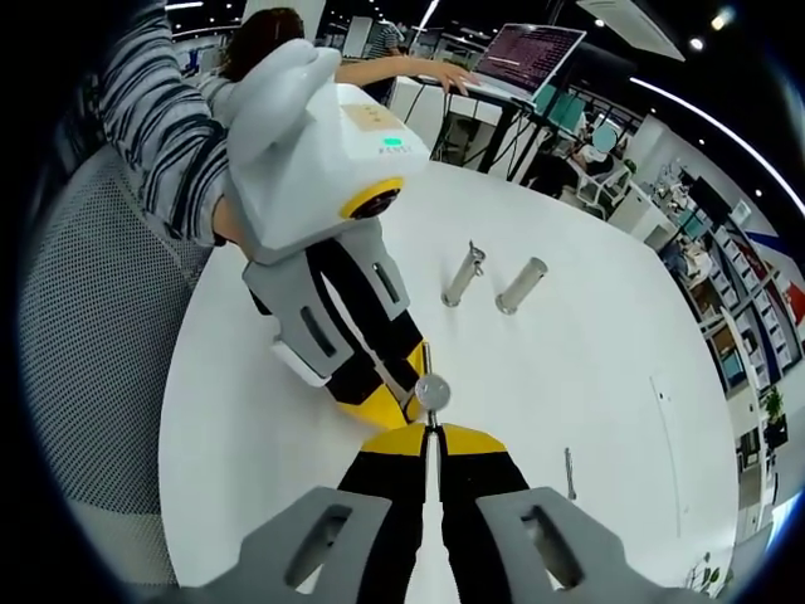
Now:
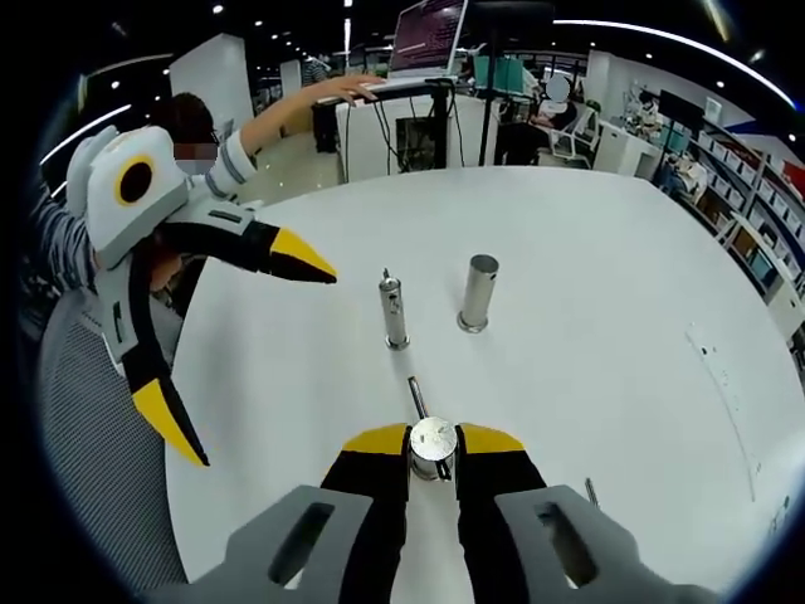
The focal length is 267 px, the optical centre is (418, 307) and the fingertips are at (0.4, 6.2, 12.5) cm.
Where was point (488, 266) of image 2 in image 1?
[542, 267]
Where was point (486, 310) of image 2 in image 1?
[522, 299]
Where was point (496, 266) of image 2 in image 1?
[545, 269]
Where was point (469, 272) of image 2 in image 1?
[524, 267]
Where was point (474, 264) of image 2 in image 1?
[533, 263]
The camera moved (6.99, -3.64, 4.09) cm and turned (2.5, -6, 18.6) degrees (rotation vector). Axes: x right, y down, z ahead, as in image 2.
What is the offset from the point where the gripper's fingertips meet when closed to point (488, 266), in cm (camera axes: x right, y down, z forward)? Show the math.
Match in image 1: (542, 267)
Lens distortion: too large to triangulate
Depth ≈ 17.0 cm
Right of the camera ≈ 4.6 cm
Down from the camera ≈ -2.7 cm
From the fingertips = (right, down, depth) - fingertips = (4.6, -2.7, 17.0) - (0.4, 6.2, 12.5) = (4.2, -8.9, 4.5) cm
Between the fingers? no
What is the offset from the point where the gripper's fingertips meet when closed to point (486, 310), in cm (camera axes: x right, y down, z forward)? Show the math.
Match in image 1: (522, 299)
Lens distortion: too large to triangulate
Depth ≈ 19.8 cm
Right of the camera = (x - centre x) · depth / focal length = (486 - 418) · 19.8 / 267 = 5.0 cm
Down from the camera = (y - centre y) · depth / focal length = (310 - 307) · 19.8 / 267 = 0.2 cm
From the fingertips = (right, down, depth) - fingertips = (5.0, 0.2, 19.8) - (0.4, 6.2, 12.5) = (4.6, -6.0, 7.3) cm
Between the fingers? no
